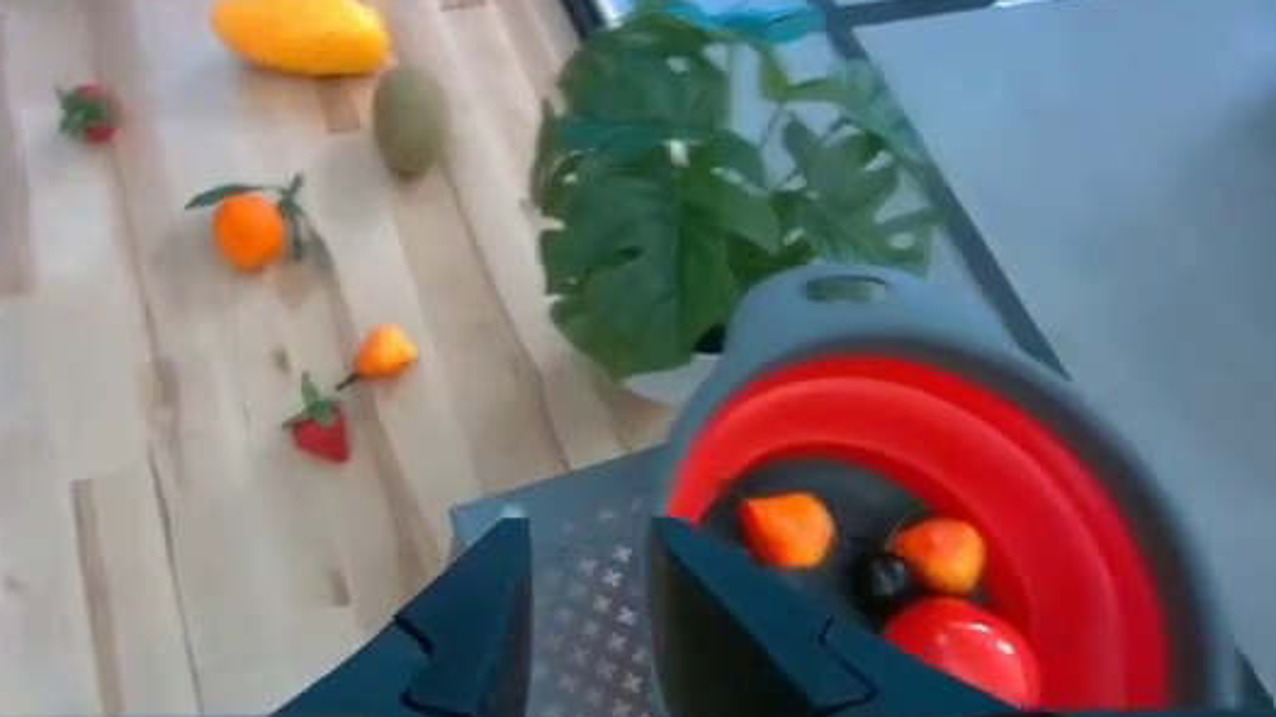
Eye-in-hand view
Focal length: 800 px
To reach the red round fruit at pixel (953,635) in this image, which way should the red bowl at pixel (883,414) go vertically?
Down
Which way, up or down in the image, would the small orange fruit at pixel (791,531) have to slide to end up at the red bowl at pixel (883,414)?
Up
Is a gripper opening of 8 cm too small to fit around the small orange fruit at pixel (791,531)? (Y/N)
N
